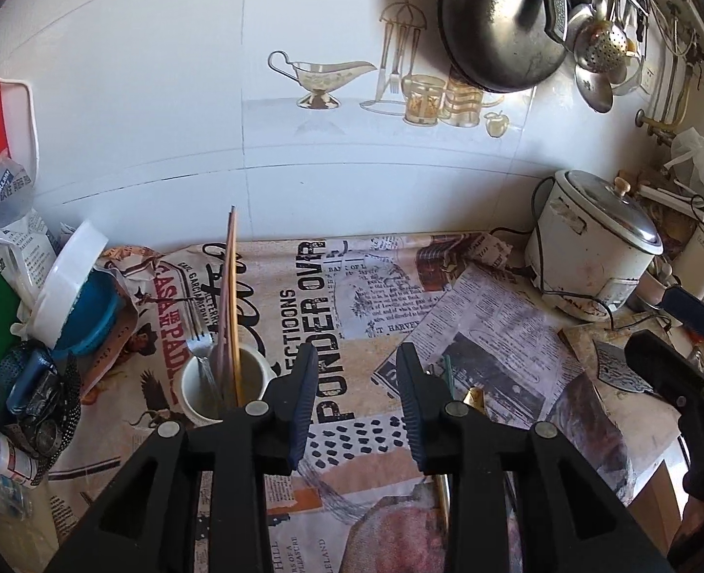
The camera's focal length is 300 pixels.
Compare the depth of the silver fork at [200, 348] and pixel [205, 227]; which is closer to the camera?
The silver fork at [200, 348]

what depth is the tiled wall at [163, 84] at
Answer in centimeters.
25.1 cm

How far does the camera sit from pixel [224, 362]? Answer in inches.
10.3 in

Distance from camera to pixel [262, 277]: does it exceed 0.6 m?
No

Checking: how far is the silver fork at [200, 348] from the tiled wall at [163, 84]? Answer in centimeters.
31.7 cm

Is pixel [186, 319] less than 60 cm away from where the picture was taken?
Yes

